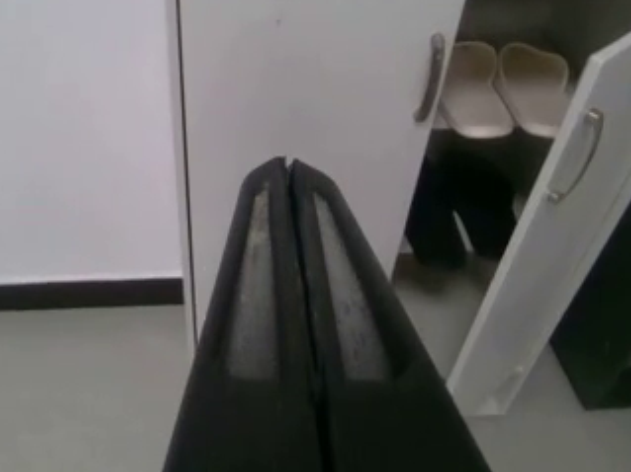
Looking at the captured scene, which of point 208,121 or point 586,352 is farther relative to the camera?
point 586,352

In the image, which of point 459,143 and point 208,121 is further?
point 459,143

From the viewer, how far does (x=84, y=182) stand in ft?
3.332

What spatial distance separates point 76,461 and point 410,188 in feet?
2.395

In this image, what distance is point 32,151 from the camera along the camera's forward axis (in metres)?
0.953

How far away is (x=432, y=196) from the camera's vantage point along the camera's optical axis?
100.4cm

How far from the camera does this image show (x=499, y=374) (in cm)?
103.7

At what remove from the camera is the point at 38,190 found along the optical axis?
1.010 metres

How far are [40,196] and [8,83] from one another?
220 mm

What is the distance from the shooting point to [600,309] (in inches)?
45.11

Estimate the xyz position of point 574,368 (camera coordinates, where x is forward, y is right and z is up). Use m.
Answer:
(1.240, 0.463, -0.238)

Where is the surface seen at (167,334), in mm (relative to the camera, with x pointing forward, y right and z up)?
(1215, -285, -188)

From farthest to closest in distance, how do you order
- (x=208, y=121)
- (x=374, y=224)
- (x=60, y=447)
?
(x=60, y=447), (x=374, y=224), (x=208, y=121)

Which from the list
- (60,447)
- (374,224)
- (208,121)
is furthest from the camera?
(60,447)

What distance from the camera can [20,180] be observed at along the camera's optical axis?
38.98 inches

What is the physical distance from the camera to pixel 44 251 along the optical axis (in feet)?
3.653

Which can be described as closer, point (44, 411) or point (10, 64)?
point (10, 64)

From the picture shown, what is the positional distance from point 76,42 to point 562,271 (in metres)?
0.709

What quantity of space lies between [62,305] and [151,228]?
0.264 meters

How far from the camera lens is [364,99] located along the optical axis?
63.3 centimetres

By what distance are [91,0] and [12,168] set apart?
1.066 feet

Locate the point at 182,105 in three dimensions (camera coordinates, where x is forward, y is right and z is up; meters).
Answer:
(0.579, -0.122, 0.120)

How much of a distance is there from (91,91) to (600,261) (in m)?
0.854
